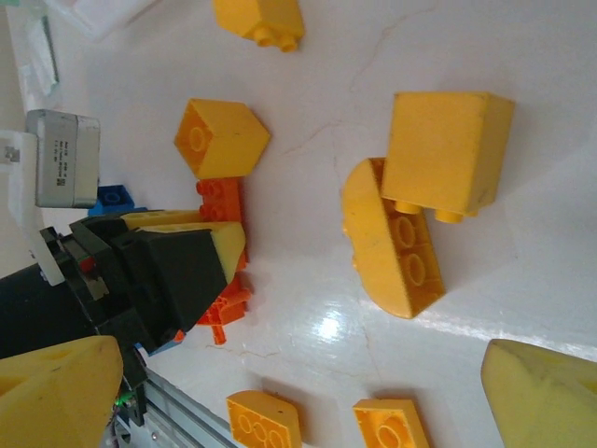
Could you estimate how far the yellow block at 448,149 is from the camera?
11.9 centimetres.
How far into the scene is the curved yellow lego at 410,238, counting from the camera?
15.1 centimetres.
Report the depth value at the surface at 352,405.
20.8 centimetres.
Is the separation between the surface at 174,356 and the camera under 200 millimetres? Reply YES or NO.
NO.
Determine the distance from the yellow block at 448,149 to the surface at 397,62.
6.1 centimetres.
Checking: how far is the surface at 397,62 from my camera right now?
15.8 centimetres.
